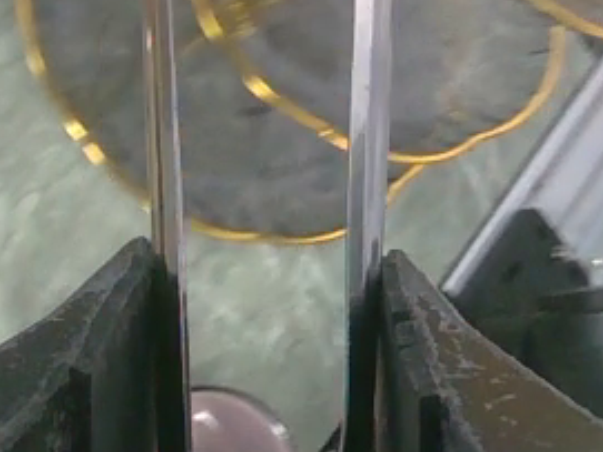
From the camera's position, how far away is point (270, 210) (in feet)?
1.583

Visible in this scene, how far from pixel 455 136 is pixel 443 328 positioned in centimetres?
27.8

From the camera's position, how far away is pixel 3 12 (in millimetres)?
432

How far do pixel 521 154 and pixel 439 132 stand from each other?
224 millimetres

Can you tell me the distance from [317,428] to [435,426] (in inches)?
16.42

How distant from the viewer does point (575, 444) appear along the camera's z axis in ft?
0.252

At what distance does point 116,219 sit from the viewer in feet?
1.474

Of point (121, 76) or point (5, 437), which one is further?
point (121, 76)

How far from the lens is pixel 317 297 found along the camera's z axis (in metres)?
0.501

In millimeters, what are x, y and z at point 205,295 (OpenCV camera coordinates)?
(-46, 32, 469)

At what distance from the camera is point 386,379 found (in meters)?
0.125

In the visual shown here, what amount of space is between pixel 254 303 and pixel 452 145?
0.498 ft

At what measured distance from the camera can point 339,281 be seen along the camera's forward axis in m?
0.508

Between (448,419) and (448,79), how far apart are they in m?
0.321

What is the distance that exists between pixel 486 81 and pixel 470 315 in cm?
18.6

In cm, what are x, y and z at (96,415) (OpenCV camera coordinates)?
(-2.0, 1.8, 9.7)

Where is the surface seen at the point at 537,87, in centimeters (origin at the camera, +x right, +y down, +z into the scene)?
(9.8, -5.8, 39.5)

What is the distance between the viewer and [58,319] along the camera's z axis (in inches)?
4.33

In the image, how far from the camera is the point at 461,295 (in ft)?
1.781
